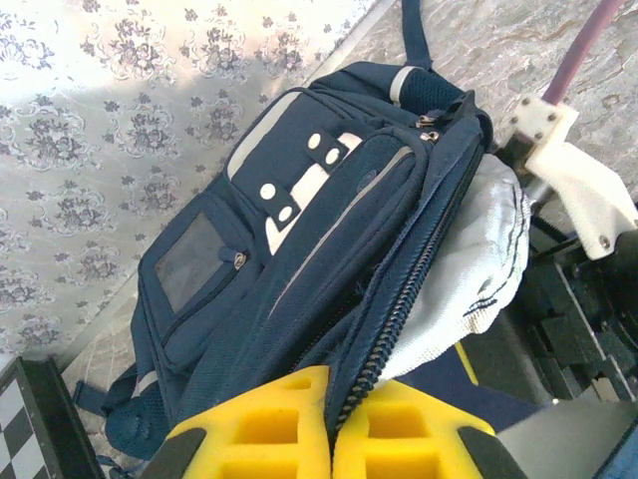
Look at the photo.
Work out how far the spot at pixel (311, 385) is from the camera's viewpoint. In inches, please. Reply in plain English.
The spot at pixel (311, 385) sits about 3.1 inches away.

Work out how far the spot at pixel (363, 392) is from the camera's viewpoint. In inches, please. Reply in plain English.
The spot at pixel (363, 392) sits about 2.8 inches away.

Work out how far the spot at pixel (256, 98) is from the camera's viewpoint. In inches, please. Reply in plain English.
The spot at pixel (256, 98) sits about 18.7 inches away.

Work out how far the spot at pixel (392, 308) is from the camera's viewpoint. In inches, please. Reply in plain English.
The spot at pixel (392, 308) sits about 3.2 inches away.

